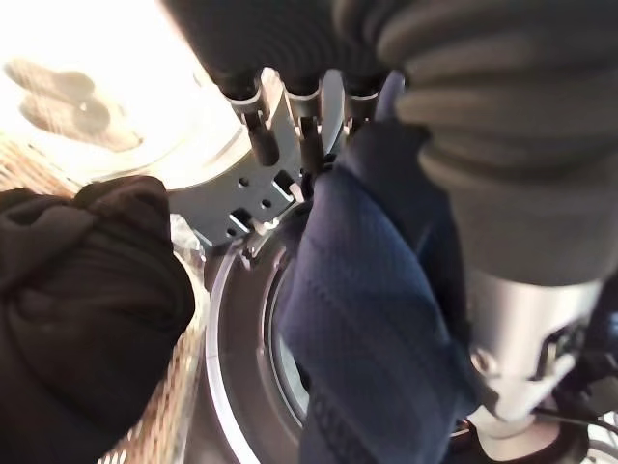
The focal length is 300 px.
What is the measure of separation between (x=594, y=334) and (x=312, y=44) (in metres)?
0.232

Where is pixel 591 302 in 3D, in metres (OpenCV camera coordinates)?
(0.055, 0.011, 0.060)

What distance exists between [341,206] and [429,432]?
0.207 ft

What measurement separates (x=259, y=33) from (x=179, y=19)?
0.015 metres

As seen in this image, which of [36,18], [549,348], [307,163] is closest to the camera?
[549,348]

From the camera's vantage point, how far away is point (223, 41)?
6.5 cm

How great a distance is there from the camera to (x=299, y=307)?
0.276ft

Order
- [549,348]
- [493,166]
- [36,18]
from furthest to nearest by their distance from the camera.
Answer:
[36,18] > [549,348] > [493,166]

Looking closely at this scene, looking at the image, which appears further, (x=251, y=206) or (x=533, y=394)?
(x=251, y=206)

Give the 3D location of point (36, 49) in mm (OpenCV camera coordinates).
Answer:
(-253, -181, 269)

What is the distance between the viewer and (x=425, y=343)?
7.8 cm

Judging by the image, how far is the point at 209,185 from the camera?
13.53 inches

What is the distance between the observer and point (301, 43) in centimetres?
6.2

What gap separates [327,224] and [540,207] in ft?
0.168

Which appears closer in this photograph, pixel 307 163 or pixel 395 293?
pixel 395 293

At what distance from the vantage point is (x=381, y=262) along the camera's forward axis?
0.266 feet

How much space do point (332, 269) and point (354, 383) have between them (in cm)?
2.9

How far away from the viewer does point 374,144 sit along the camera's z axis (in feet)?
0.292

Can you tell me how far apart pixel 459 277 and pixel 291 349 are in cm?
5.0

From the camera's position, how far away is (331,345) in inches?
3.09

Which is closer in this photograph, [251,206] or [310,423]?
[310,423]

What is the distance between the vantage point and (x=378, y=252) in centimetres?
8.2

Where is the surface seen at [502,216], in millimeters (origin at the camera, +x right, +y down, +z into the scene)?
(32, -6, 52)
